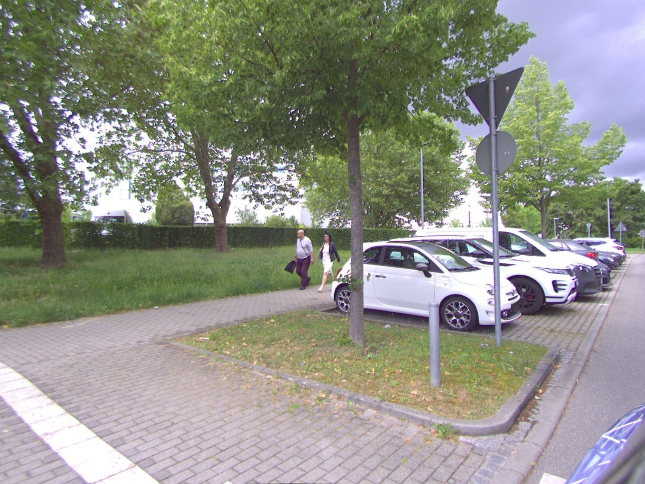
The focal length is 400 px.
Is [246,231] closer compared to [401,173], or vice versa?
[246,231]

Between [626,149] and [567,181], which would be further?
[567,181]

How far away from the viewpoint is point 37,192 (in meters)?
12.1

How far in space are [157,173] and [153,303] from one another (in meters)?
15.6

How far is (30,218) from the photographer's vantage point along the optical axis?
16.3m

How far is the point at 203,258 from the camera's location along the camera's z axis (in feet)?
51.1

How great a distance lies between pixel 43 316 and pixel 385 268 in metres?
6.41

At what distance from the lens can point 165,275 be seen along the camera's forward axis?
11.1 meters

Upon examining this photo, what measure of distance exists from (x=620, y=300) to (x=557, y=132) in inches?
360

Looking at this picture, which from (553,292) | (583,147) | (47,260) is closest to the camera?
(553,292)

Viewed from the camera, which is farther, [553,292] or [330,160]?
[330,160]

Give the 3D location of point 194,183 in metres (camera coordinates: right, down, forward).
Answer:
(-8.61, -3.74, 26.19)

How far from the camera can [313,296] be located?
1006cm

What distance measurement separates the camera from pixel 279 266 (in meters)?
14.7

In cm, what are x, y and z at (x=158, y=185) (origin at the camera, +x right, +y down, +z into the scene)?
(-977, -322, 2311)

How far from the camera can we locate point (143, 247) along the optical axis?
20.4 metres

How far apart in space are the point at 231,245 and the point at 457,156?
69.8ft

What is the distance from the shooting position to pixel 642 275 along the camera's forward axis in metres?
17.4

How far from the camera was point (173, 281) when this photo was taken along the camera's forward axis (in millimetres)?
11000

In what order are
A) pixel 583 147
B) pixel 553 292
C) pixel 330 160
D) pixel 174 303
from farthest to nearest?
pixel 330 160 → pixel 583 147 → pixel 174 303 → pixel 553 292

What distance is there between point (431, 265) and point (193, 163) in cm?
2340

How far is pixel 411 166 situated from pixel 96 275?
22906mm

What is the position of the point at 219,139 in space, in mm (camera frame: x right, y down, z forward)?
(-1313, -1259, 5008)
